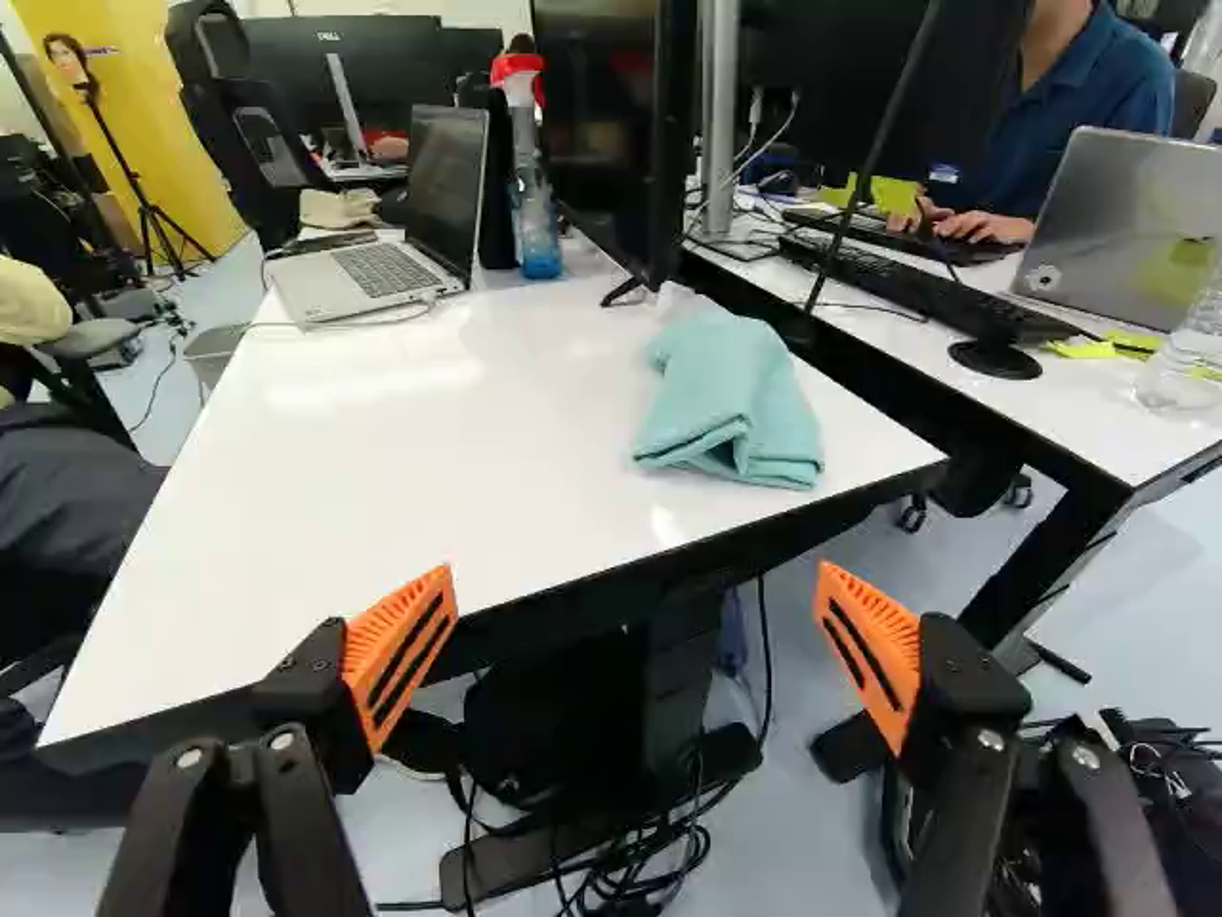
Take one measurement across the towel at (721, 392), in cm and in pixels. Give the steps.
True size ~ 13.9 cm
Edge pixels: (658, 383), (811, 405)
Size in the image = sqrt((811 - 658)**2 + (405 - 383)**2) = 155 px
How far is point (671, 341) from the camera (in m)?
0.482
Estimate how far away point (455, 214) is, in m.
0.677
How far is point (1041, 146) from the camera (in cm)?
77.7
